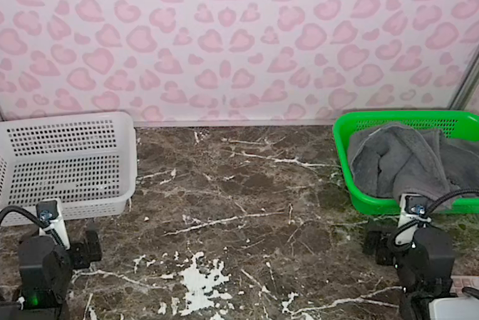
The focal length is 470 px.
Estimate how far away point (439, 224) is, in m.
1.032
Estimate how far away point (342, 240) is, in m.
1.012
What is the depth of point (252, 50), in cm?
109.9
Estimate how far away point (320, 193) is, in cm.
109.0
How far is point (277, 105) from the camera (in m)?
1.225
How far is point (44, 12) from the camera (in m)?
1.025
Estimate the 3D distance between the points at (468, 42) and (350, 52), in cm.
26.7
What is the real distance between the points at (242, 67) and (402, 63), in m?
0.388
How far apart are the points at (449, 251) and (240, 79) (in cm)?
63.0
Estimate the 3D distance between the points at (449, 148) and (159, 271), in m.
0.708
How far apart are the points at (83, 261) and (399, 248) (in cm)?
56.5
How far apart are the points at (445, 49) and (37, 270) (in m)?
1.004
